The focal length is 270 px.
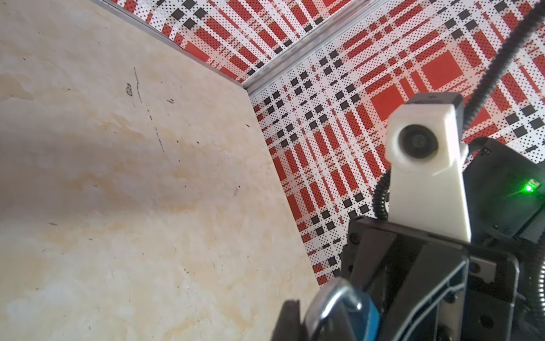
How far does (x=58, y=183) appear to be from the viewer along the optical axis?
315 millimetres

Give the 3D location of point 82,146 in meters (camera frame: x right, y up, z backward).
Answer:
(-0.213, 0.027, -0.352)

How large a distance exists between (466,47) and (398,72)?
0.160m

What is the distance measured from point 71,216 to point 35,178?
4.6 cm

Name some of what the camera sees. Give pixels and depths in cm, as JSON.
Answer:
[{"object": "silver shackle", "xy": [328, 300], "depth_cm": 8.2}]

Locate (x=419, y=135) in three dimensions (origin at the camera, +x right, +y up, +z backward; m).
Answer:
(0.078, 0.018, -0.136)

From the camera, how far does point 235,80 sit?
820 mm

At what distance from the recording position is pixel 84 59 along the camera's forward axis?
408 millimetres

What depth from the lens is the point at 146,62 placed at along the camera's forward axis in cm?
50.6

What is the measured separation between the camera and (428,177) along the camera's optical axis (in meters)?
0.149

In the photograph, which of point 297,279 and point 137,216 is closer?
point 137,216

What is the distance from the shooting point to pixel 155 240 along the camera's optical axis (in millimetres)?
371

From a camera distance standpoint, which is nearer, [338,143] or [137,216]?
[137,216]

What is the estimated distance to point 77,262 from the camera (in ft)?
0.974

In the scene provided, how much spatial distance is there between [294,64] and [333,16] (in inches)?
6.44

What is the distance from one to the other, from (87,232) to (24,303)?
0.236ft

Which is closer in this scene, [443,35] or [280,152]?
[443,35]

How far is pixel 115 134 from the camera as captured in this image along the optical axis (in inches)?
15.48
